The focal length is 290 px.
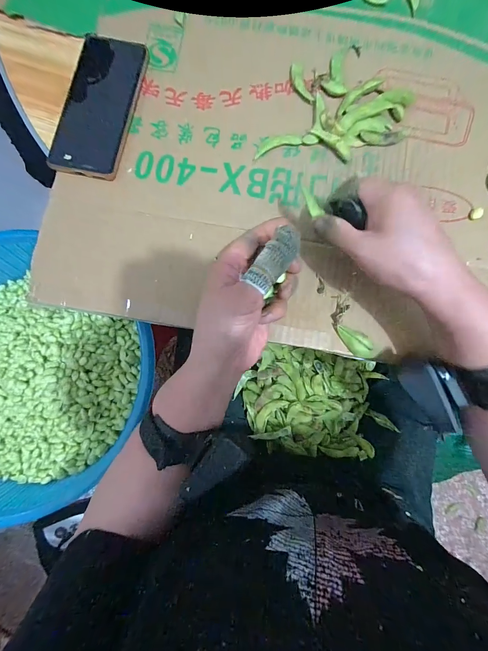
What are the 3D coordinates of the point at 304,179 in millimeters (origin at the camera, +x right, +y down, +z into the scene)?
(68, -164, 325)

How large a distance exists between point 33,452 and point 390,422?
56.0 cm

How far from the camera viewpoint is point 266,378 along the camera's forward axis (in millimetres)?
491

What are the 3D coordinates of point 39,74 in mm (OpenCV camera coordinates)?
(-243, -297, 342)

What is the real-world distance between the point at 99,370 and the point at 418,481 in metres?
0.500

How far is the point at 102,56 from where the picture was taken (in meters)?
0.330

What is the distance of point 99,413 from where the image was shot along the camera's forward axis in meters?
0.428

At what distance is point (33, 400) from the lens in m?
0.408

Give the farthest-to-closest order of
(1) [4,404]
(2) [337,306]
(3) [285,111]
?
1. (1) [4,404]
2. (3) [285,111]
3. (2) [337,306]

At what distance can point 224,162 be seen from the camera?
0.325m

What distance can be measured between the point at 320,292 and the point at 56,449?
0.437 m

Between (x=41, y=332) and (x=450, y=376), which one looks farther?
(x=41, y=332)

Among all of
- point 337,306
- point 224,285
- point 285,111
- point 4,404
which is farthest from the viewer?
point 4,404

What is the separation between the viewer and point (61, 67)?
1.138 feet

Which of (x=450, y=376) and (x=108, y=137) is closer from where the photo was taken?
(x=450, y=376)

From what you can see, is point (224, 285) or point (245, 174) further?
point (245, 174)

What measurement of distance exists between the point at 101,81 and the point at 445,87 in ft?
1.303

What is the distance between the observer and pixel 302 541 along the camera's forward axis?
0.761 ft

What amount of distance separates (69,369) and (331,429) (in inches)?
16.28

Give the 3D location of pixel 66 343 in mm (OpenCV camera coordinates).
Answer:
(-260, 27, 422)

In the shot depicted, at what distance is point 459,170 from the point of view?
32.3 cm

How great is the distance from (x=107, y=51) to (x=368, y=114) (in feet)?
1.005

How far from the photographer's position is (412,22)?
13.59 inches
